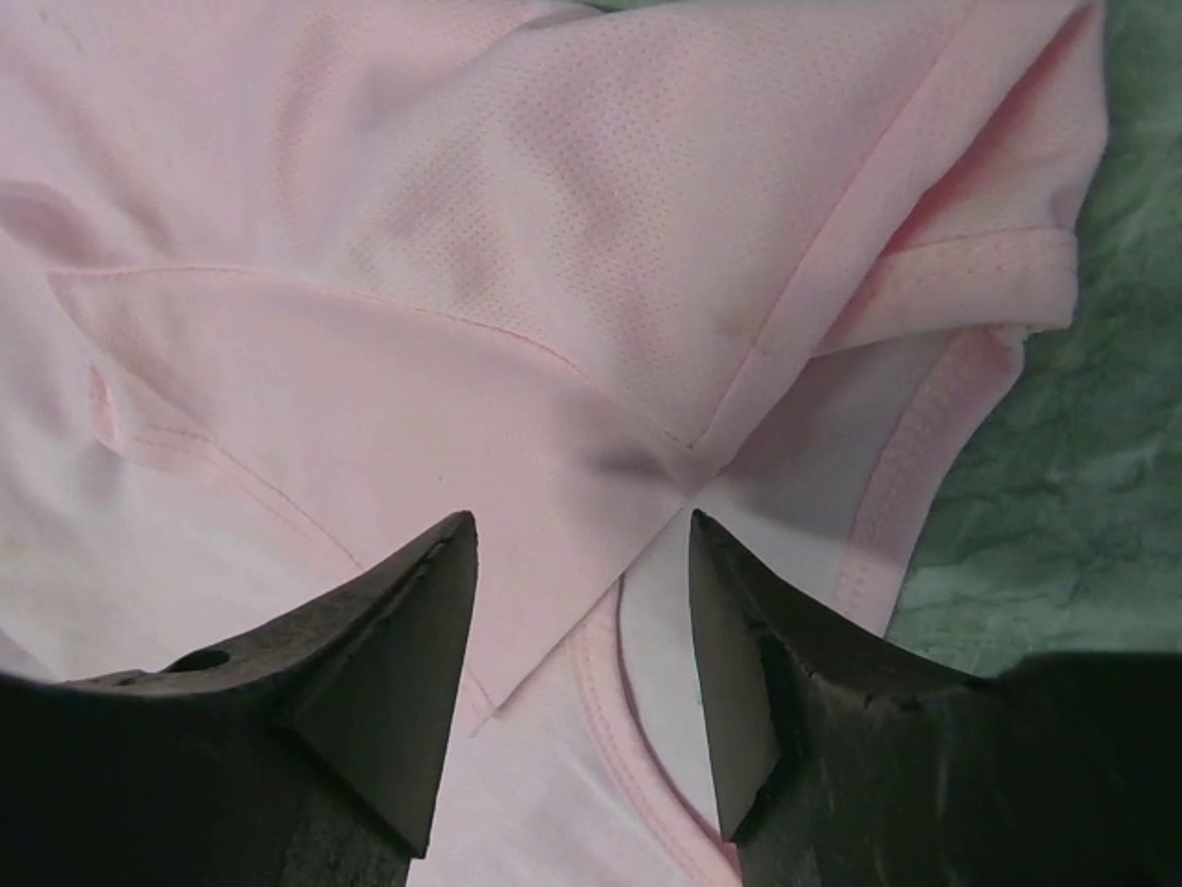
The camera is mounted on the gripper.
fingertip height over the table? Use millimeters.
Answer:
Approx. 24mm.
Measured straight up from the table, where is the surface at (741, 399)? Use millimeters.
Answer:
Approx. 15mm.
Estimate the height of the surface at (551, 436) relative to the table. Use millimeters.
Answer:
Approx. 0mm.
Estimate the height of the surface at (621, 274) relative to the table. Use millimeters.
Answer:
Approx. 18mm.
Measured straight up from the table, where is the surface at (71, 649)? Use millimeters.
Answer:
Approx. 0mm.
